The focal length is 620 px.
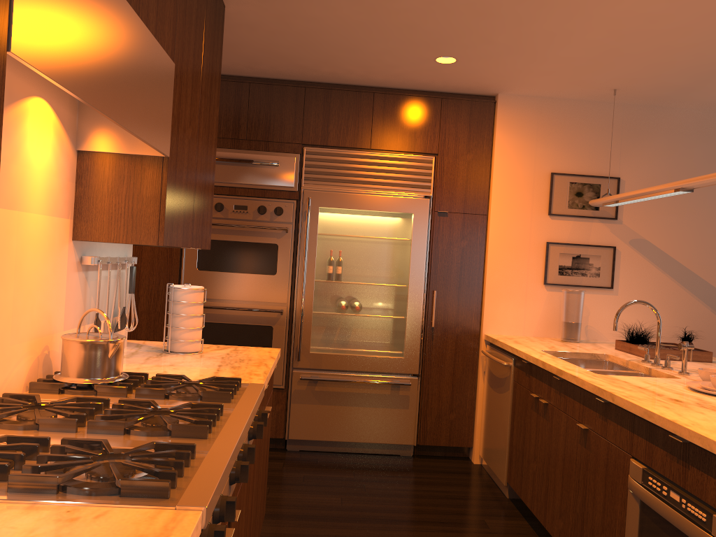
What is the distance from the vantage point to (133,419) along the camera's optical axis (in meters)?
1.51

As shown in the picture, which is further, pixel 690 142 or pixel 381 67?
pixel 690 142

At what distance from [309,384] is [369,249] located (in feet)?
3.34

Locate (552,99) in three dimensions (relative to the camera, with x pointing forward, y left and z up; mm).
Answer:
(4333, -1356, 1180)

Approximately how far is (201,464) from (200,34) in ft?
6.00

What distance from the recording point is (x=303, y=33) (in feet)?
11.1

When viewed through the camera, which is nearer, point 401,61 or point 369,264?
point 401,61

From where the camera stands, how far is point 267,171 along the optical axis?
426cm

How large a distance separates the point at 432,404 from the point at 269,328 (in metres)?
1.26

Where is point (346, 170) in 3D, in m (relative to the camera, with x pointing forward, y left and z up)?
(4.32, 0.08, 0.68)

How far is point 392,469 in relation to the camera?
4.12m

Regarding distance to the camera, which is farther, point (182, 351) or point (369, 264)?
point (369, 264)

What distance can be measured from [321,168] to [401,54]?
100 cm

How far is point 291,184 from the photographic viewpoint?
4.27 meters

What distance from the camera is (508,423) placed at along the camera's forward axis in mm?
3717

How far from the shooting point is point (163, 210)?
83.4 inches

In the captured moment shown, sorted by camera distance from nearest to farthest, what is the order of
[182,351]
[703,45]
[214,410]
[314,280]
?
[214,410], [182,351], [703,45], [314,280]

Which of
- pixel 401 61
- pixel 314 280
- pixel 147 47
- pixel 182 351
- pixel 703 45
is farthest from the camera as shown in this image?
pixel 314 280

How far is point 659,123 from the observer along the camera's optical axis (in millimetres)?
4381

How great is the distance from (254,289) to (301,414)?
0.92 meters

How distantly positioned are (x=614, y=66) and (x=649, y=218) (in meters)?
1.27

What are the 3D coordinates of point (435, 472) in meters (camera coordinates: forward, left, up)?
(4.11, -0.51, -1.35)

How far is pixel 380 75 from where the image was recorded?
4078mm
